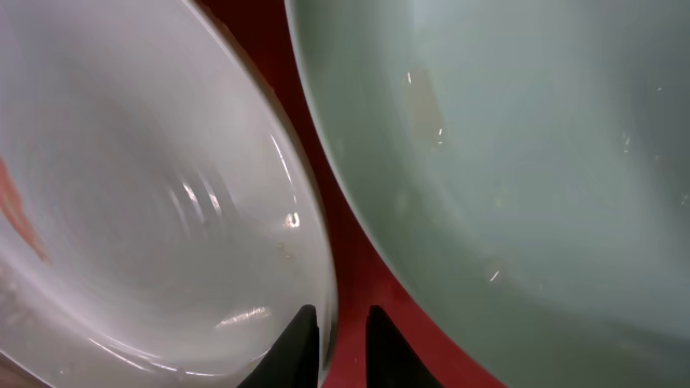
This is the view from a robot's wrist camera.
<question>left or right of the jaws: the light teal plate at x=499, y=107</question>
<answer>Right</answer>
<question>Vertically, in the gripper's view, how far is the light teal plate from the jaws' center line?</question>
<answer>Up: 5.8cm</answer>
